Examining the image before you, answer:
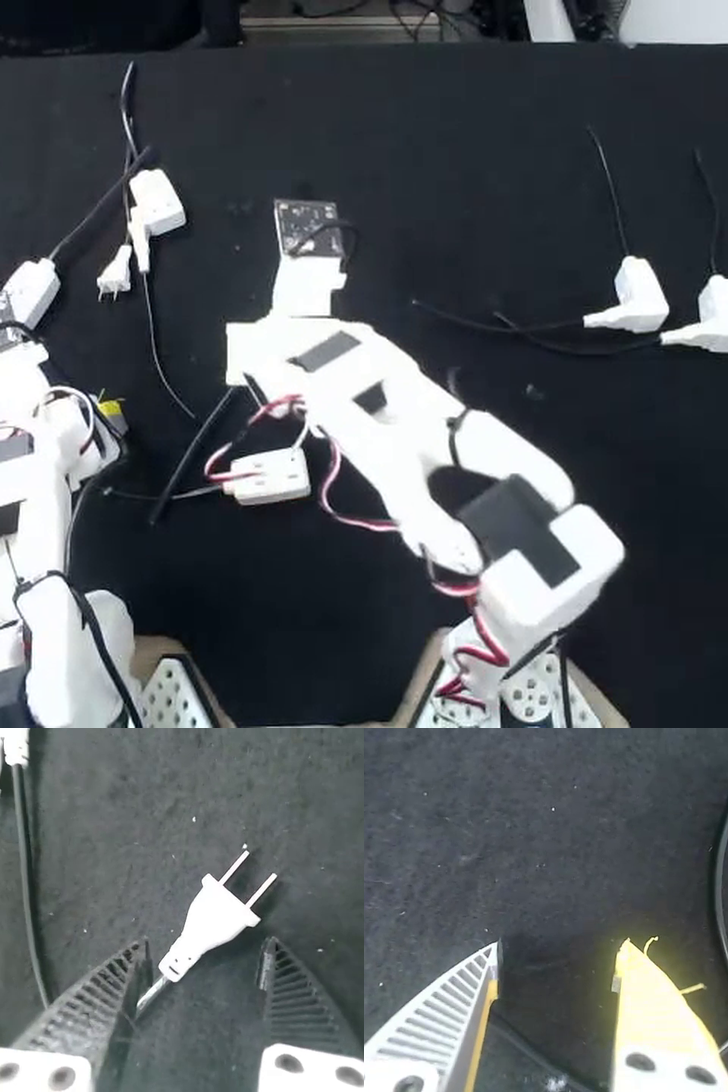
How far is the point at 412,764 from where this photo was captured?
118 millimetres

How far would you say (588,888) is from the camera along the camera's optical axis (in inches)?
5.08

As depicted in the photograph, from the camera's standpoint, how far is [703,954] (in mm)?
137

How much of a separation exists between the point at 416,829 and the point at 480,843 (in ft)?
0.074

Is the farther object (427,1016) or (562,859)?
(562,859)

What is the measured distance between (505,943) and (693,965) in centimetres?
7.4

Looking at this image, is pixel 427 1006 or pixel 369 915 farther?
pixel 369 915

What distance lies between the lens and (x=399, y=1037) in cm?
8.2

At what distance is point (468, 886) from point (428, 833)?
0.92 inches

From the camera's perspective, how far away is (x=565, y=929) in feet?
0.424

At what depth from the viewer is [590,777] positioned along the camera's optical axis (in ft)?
0.415

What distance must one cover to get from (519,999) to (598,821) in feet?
0.237

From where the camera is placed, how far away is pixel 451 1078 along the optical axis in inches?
2.90

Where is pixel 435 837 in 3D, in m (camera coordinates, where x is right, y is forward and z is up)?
(-0.039, 0.121, 0.026)

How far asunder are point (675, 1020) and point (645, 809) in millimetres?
78

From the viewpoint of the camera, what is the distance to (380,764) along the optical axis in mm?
117

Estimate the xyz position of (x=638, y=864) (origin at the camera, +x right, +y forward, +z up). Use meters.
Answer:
(0.035, 0.131, 0.017)

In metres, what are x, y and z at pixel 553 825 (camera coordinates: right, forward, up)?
(0.003, 0.126, 0.031)

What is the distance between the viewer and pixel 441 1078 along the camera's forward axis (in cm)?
7.1

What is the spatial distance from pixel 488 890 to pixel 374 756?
6.0 centimetres
